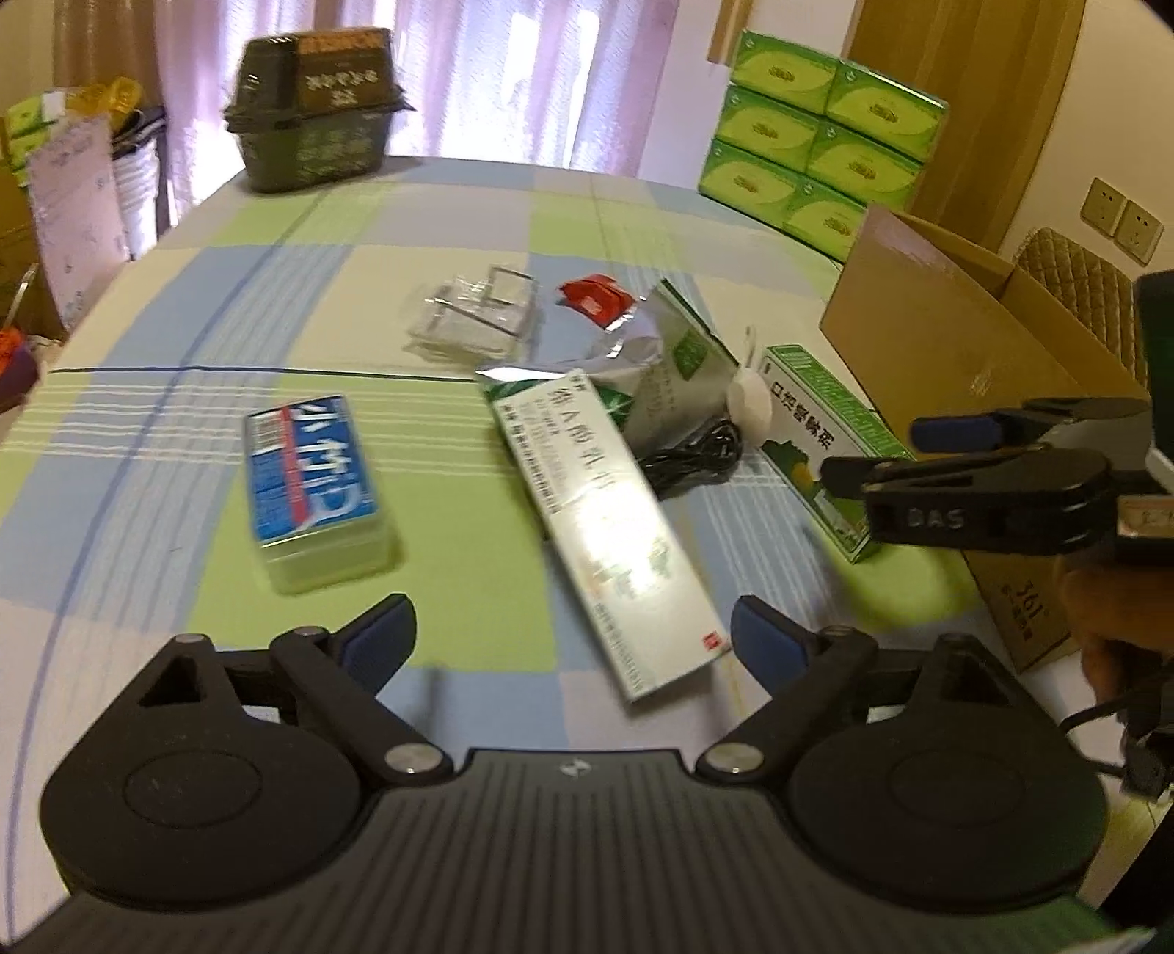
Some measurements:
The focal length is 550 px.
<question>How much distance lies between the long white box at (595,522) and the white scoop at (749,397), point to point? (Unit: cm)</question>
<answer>~13.9cm</answer>
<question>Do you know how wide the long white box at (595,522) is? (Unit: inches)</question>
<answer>~1.6in</answer>
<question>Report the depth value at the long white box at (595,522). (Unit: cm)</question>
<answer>~19.1cm</answer>
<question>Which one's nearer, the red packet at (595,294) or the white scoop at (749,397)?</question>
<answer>The white scoop</answer>
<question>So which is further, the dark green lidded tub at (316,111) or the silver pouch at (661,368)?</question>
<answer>The dark green lidded tub</answer>
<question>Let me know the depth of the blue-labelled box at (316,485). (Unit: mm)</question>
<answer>~192mm</answer>
